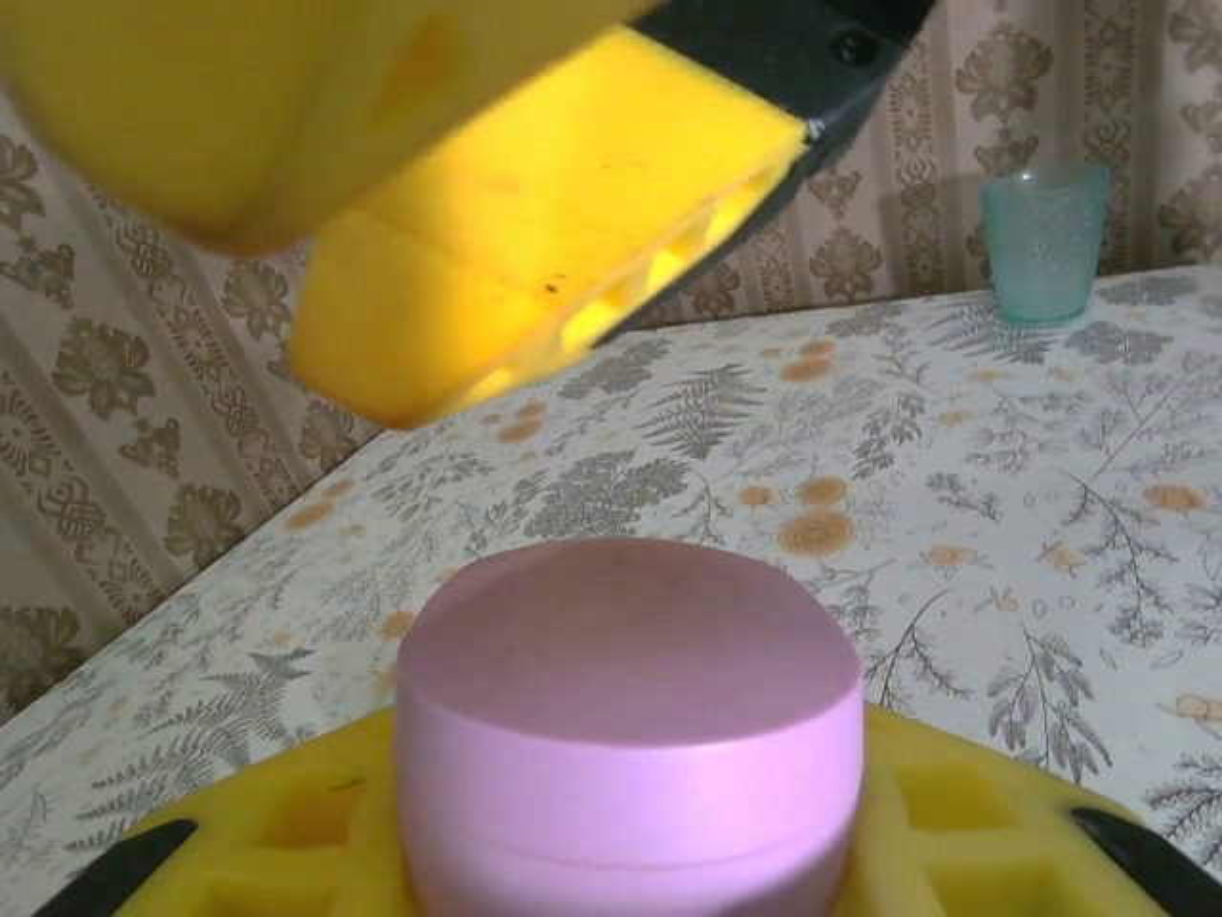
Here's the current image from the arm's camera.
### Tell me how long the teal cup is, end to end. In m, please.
Approx. 0.111 m.

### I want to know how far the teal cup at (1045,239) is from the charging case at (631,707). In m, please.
Approx. 0.560 m.

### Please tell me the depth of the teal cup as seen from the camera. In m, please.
Approx. 0.499 m.

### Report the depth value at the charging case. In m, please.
Approx. 0.049 m.

